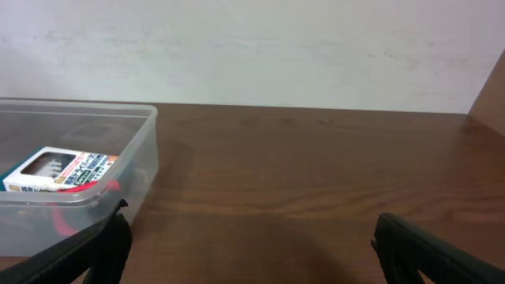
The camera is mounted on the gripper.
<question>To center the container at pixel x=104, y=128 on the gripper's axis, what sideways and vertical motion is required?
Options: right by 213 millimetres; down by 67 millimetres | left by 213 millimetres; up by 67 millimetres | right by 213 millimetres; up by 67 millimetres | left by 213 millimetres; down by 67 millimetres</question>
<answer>left by 213 millimetres; down by 67 millimetres</answer>
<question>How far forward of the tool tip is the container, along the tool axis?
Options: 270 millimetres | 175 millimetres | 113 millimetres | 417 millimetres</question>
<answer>270 millimetres</answer>
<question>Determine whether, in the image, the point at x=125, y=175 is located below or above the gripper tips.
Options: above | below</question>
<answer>above</answer>
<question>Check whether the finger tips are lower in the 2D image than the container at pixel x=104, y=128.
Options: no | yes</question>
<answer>yes</answer>
